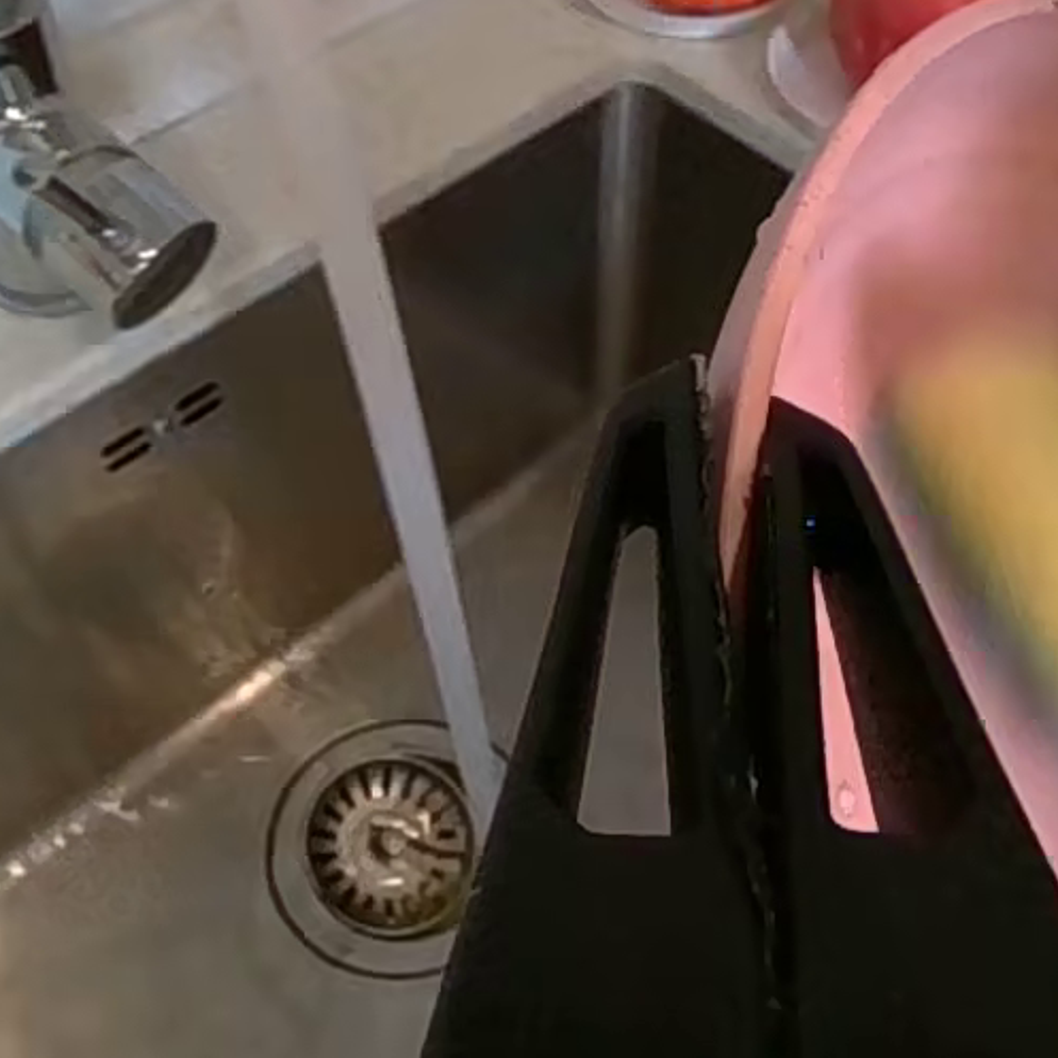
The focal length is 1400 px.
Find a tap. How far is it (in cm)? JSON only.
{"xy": [90, 237], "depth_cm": 41.4}
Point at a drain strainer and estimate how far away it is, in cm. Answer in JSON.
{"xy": [373, 844], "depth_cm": 63.1}
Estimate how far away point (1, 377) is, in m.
0.483
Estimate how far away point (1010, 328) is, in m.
0.186
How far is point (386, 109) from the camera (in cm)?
58.0
